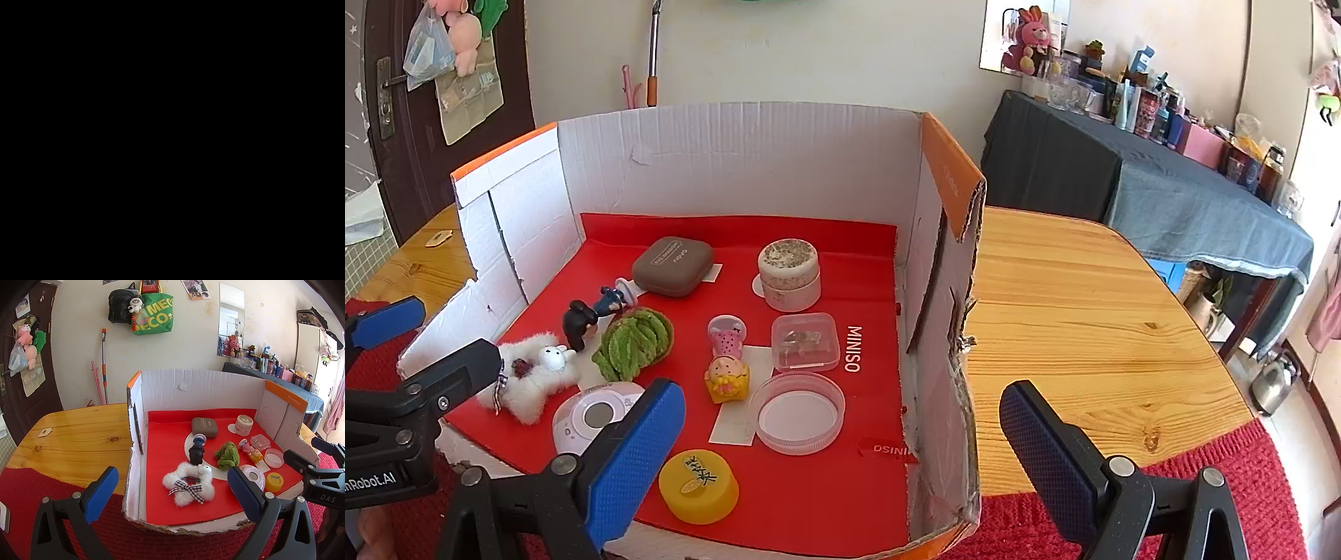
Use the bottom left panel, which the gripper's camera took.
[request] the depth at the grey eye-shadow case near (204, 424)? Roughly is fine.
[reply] It's roughly 23 centimeters from the lens.
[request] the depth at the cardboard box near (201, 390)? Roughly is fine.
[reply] It's roughly 24 centimeters from the lens.
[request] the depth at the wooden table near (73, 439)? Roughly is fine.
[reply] It's roughly 23 centimeters from the lens.
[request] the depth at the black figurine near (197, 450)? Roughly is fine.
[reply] It's roughly 18 centimeters from the lens.
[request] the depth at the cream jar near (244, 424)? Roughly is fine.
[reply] It's roughly 22 centimeters from the lens.
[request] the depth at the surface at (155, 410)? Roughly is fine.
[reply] It's roughly 25 centimeters from the lens.
